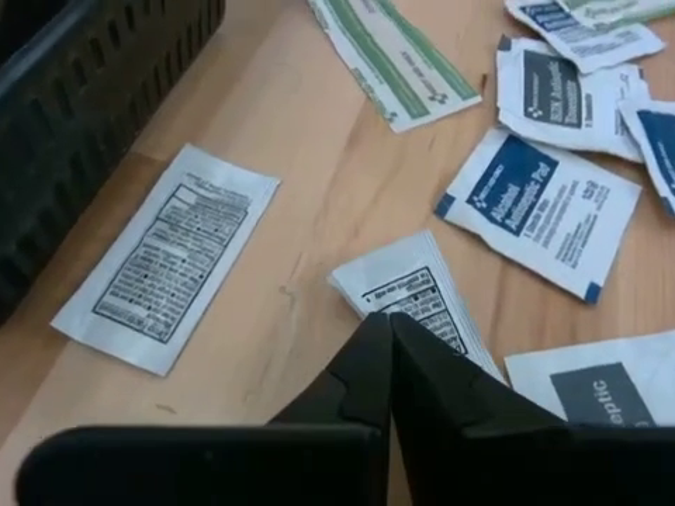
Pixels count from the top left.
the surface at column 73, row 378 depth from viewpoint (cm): 10.6
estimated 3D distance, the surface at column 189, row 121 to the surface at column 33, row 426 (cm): 9.4
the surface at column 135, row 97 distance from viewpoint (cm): 12.4
